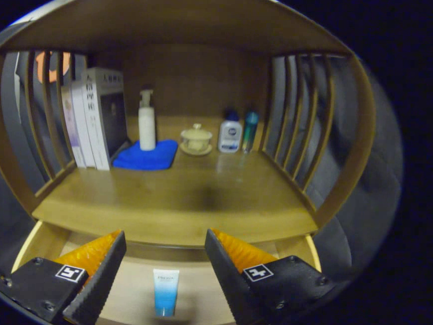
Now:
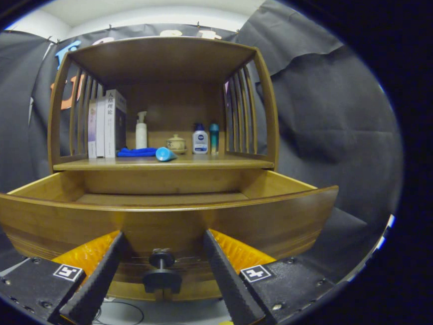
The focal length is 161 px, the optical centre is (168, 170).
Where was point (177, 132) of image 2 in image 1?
[199, 119]
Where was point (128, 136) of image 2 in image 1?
[130, 124]
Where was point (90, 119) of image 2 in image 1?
[67, 116]
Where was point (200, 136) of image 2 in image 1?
[231, 130]
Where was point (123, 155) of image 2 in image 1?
[120, 166]
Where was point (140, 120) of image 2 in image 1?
[145, 103]
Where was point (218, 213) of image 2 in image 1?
moved
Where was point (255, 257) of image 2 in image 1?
on the gripper
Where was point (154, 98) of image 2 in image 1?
[165, 67]
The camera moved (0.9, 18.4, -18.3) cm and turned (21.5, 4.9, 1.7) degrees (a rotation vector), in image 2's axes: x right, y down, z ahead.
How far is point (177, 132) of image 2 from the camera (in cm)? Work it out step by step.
In image 1: (199, 119)
Lens distortion: too large to triangulate
Estimated depth: about 65.2 cm
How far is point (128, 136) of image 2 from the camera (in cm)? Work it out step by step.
In image 1: (130, 124)
Lens distortion: too large to triangulate
Estimated depth: about 65.8 cm
